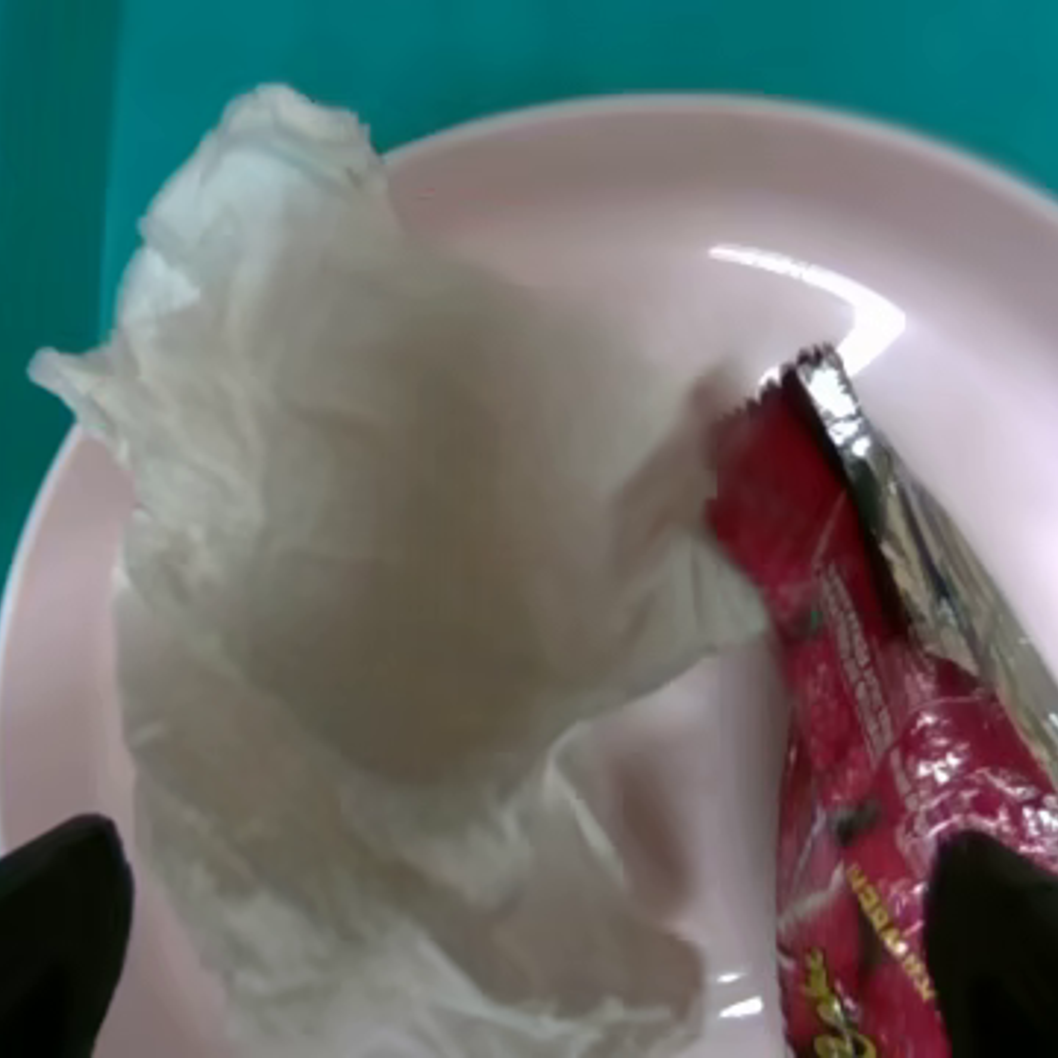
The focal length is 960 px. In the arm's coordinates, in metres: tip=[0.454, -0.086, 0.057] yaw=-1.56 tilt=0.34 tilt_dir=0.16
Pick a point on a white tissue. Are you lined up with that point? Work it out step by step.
White tissue: at (427, 577)
Spot straight below the gripper: (538, 744)
Gap right in the image ≈ -0.016 m
Gap up in the image ≈ 0.024 m
Image right, in the arm's axes = (cos(yaw), sin(yaw)) = (cos(-1.56), sin(-1.56)) = (0.011, -1.000)
Image up, in the arm's axes = (-sin(yaw), cos(yaw)) = (1.000, 0.011)
Move = gap right · image right + gap up · image up = -0.016 · (0.011, -1.000) + 0.024 · (1.000, 0.011) = (0.024, 0.016) m
New position = tip + move = (0.454, -0.086) + (0.024, 0.016) = (0.478, -0.070) m
Length of the move = √(0.024² + 0.016²) = 0.029 m
Lined up (within 0.02 m)? 0.029 ≥ 0.02, so no
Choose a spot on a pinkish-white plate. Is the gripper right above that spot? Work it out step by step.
Pinkish-white plate: at (759, 224)
Spot straight below the gripper: (538, 744)
Gap right in the image ≈ 0.028 m
Gap up in the image ≈ 0.072 m
Image right, in the arm's axes = (cos(yaw), sin(yaw)) = (cos(-1.56), sin(-1.56)) = (0.011, -1.000)
Image up, in the arm's axes = (-sin(yaw), cos(yaw)) = (1.000, 0.011)
Move = gap right · image right + gap up · image up = 0.028 · (0.011, -1.000) + 0.072 · (1.000, 0.011) = (0.072, -0.027) m
New position = tip + move = (0.454, -0.086) + (0.072, -0.027) = (0.526, -0.113) m
Length of the move = √(0.072² + (-0.027)²) = 0.077 m
Lined up (within 0.02 m)? 0.077 ≥ 0.02, so no
